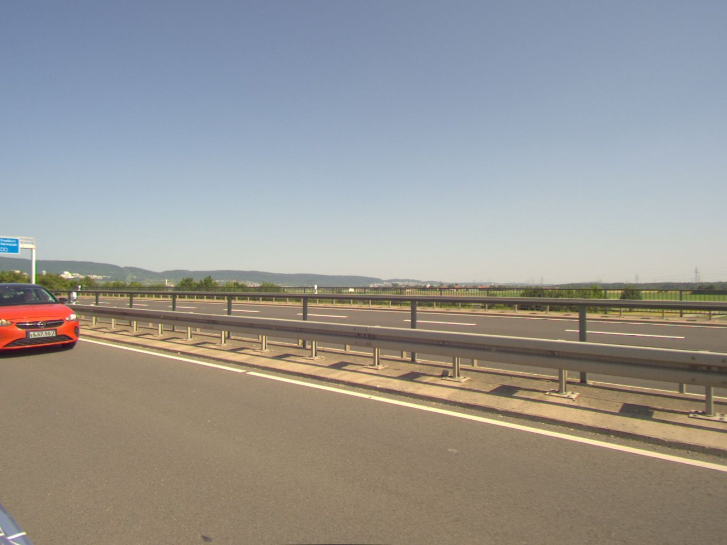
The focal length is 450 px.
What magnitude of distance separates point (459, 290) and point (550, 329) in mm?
7984

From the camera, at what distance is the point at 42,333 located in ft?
34.9

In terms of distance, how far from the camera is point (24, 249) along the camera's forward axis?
196 ft

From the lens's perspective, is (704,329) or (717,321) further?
(717,321)

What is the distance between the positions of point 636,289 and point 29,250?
70991 mm

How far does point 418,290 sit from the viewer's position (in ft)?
79.8

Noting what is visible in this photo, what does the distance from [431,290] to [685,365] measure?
19.5 metres

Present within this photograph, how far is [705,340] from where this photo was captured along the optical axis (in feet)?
40.4

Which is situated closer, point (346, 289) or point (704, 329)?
point (704, 329)

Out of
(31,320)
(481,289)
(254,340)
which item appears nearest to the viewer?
(31,320)

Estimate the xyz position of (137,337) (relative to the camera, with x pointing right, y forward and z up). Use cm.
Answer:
(-559, 1093, -157)

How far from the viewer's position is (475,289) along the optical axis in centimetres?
2225

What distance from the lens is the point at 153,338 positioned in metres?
10.7

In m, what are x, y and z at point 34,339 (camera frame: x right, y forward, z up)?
(-8.17, 10.84, -1.62)

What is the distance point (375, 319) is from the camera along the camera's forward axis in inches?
769

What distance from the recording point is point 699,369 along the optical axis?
173 inches

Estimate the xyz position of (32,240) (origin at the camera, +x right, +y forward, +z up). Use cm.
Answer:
(-4582, 6039, 425)

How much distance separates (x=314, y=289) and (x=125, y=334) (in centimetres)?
1605

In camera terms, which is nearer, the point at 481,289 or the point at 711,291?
the point at 711,291

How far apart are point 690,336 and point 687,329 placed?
179 centimetres

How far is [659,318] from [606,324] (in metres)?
2.52

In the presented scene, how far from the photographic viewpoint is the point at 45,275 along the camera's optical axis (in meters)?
72.5

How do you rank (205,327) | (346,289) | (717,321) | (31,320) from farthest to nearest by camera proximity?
(346,289) > (717,321) > (31,320) > (205,327)
